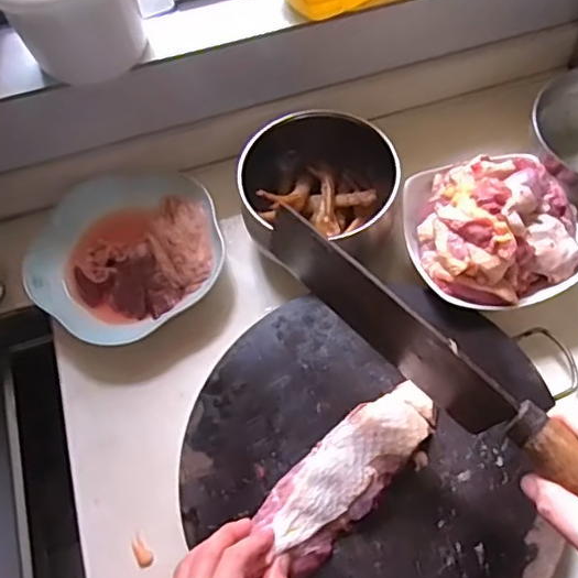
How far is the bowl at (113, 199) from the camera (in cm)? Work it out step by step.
Edge pixels: (22, 259), (225, 259)
Physical span ≈ 21.2 cm
Apparent span = 225 − 22 = 203 px
Focal length ≈ 620 px
Depth = focal length × physical span ÷ apparent span = 620 × 21.2 ÷ 203 = 64.7 cm
